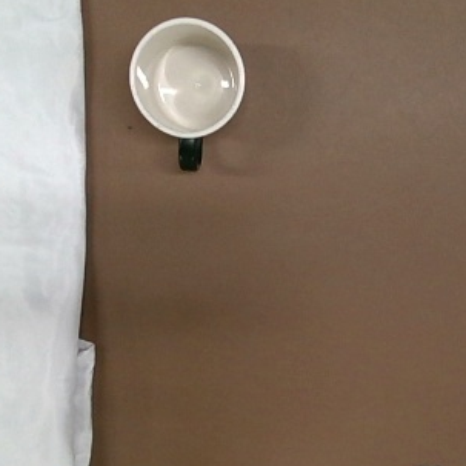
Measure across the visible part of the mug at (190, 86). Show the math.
Real size ≈ 10.3 cm
Edges: (146, 119), (238, 52)
Size in the image = √((238 - 146)² + (119 - 52)²) = 114 px
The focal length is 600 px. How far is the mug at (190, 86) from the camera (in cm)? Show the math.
Depth = focal length · real size / size in the image = 600 · 10.3 / 114 = 54.2 cm
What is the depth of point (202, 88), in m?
0.57
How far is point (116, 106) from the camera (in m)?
0.58
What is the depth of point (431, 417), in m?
0.62
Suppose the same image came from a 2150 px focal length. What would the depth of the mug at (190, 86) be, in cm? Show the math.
Depth = focal length · real size / size in the image = 2150 · 10.3 / 114 = 194.3 cm
